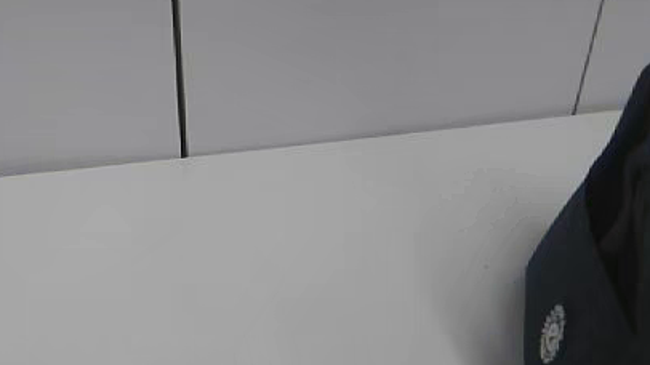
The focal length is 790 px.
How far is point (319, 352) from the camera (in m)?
0.506
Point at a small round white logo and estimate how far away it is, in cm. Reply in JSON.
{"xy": [551, 336], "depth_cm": 44.7}
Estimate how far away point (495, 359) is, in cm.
50.1
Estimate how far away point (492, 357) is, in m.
0.502
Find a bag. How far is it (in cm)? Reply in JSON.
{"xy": [637, 269], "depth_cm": 34.6}
